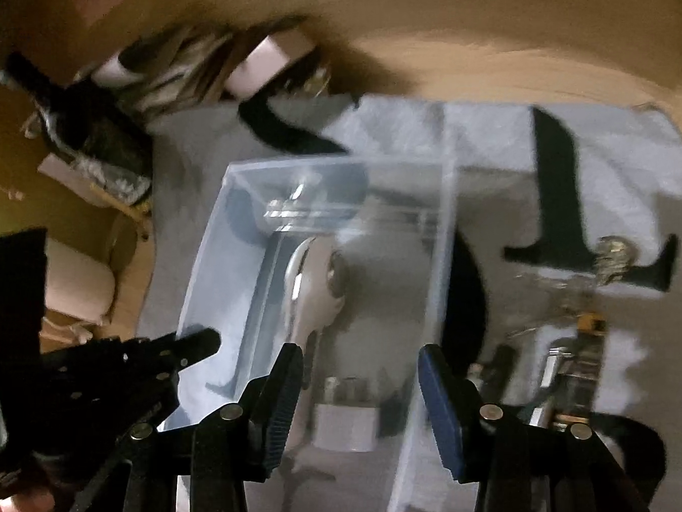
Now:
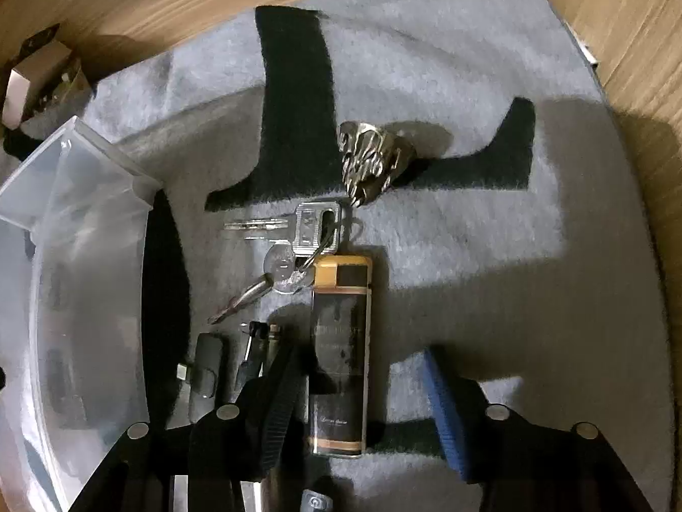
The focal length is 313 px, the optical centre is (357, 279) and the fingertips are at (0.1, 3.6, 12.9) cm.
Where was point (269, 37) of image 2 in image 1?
[541, 138]
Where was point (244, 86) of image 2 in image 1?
[519, 168]
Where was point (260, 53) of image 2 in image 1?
[533, 148]
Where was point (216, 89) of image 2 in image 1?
[495, 160]
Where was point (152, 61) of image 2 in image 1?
[425, 104]
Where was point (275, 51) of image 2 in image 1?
[545, 152]
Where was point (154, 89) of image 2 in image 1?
[433, 132]
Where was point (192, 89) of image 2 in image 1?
[472, 149]
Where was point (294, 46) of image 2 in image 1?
[557, 154]
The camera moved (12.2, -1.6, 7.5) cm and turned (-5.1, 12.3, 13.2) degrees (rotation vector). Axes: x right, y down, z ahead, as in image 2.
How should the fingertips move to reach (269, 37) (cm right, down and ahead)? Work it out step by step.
Same point in image 1: (541, 138)
Lens distortion: too large to triangulate
Estimated depth ≈ 13.6 cm
Right of the camera ≈ -5.1 cm
Down from the camera ≈ -14.1 cm
Offset = (right, down, depth) - fingertips = (-5.1, -14.1, 13.6) - (0.1, 3.6, 12.9) = (-5.2, -17.7, 0.7) cm
Between the fingers? no
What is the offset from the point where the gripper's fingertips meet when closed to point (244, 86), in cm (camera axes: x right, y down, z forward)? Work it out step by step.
Same point in image 1: (519, 168)
Lens distortion: too large to triangulate
Estimated depth ≈ 14.8 cm
Right of the camera ≈ -6.5 cm
Down from the camera ≈ -11.2 cm
Offset = (right, down, depth) - fingertips = (-6.5, -11.2, 14.8) - (0.1, 3.6, 12.9) = (-6.6, -14.8, 1.9) cm
Between the fingers? no
